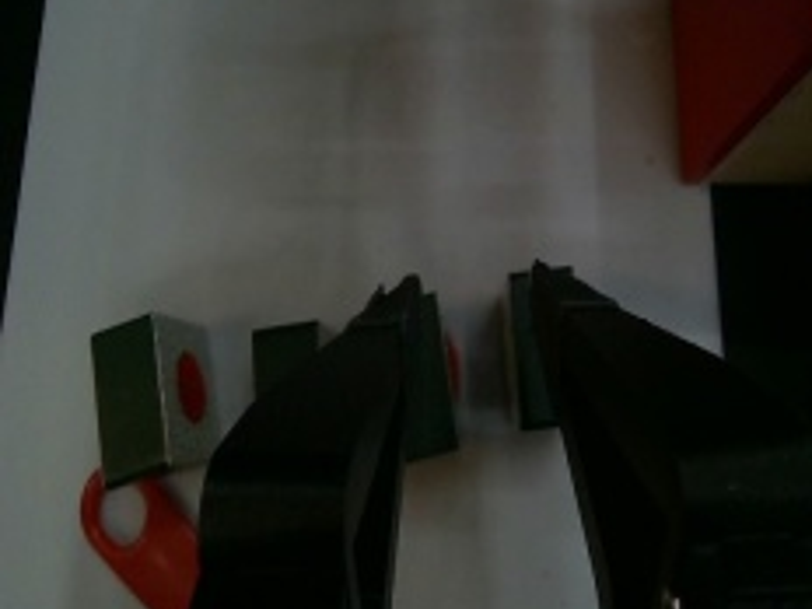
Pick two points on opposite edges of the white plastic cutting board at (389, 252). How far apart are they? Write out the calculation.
True span ≈ 27.4 cm
Endpoints: (15, 252), (712, 252)
Span in the image = 712 - 15 = 697 px
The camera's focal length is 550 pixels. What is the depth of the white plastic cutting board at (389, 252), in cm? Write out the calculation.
Depth = focal length · true span / span in the image = 550 · 27.4 / 697 = 21.6 cm
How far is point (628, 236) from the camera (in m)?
0.216
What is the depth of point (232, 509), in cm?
7.0
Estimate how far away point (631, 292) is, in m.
0.212
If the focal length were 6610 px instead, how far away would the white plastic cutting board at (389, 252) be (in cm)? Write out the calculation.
Depth = focal length · true span / span in the image = 6610 · 27.4 / 697 = 259.8 cm
